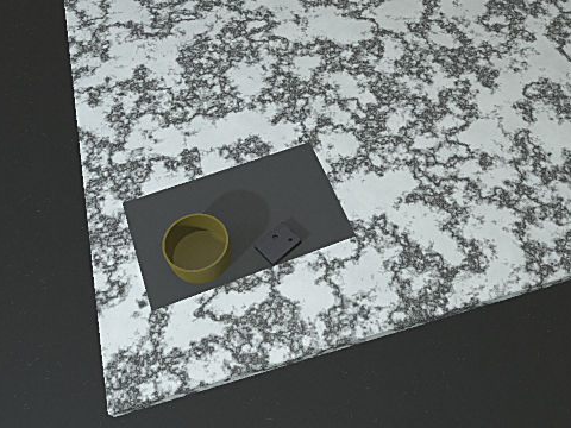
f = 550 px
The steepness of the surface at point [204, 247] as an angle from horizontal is 0°.
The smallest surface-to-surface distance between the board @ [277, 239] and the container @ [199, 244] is 3.7 cm.
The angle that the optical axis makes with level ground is 61°.
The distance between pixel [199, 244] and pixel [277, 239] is 12.9 cm.
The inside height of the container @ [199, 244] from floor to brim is 4.8 cm.
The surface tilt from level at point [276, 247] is 0°.
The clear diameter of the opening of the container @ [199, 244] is 9.4 cm.
